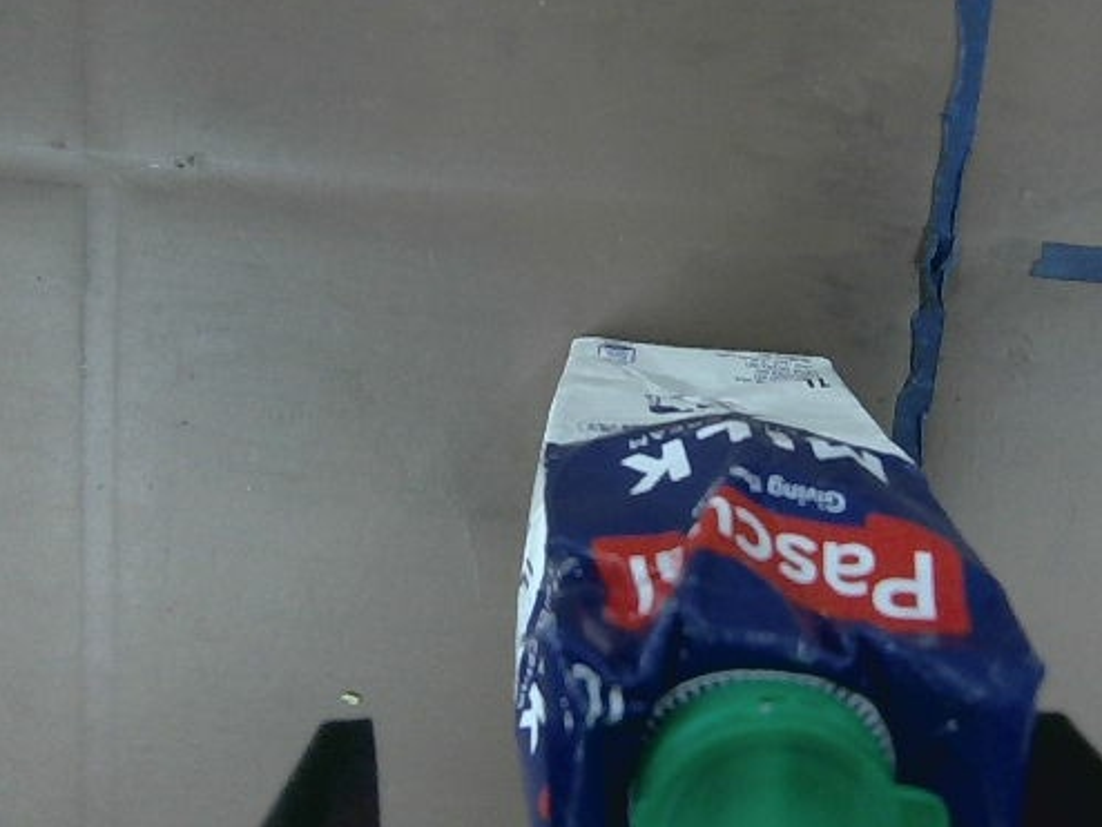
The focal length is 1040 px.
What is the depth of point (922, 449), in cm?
30.0
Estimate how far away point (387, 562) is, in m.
0.311
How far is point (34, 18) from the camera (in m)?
0.281
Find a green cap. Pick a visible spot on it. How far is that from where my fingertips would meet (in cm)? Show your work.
Where the fingertips would meet: at (686, 741), depth ≈ 16.0 cm
Green cap: at (770, 799), depth ≈ 11.5 cm
Ahead = object depth - fingertip depth = 11.5 - 16.0 = -4.5 cm
Right of the fingertips ≈ 0.6 cm
Down from the fingertips ≈ -1.0 cm
Distance = √(ahead² + right² + down²) = √((-4.5)² + 0.6² + (-1.0)²) = 4.6 cm
